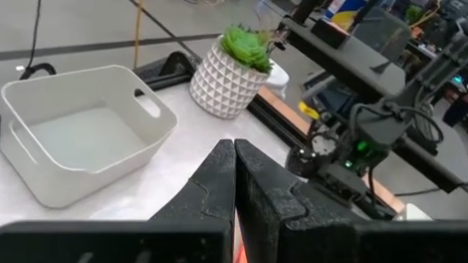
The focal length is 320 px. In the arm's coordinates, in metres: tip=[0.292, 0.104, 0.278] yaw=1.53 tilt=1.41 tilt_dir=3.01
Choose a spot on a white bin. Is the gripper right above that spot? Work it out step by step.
White bin: pixel (83, 134)
Going straight down, the gripper lands: below the picture
Gap right in the picture ≈ -0.064 m
Gap up in the picture ≈ 0.283 m
Picture right, in the arm's axes = (cos(yaw), sin(yaw)) = (cos(1.53), sin(1.53)) = (0.041, 0.999)
Picture up, in the arm's axes = (-sin(yaw), cos(yaw)) = (-0.999, 0.041)
Move = gap right × picture right + gap up × picture up = -0.064 × (0.041, 0.999) + 0.283 × (-0.999, 0.041) = (-0.285, -0.052) m
Target = tip + move = (0.292, 0.104) + (-0.285, -0.052) = (0.007, 0.052) m
Length of the move = √((-0.285)² + (-0.052)²) = 0.290 m
Lined up (within 0.02 m)? 0.290 ≥ 0.02, so no
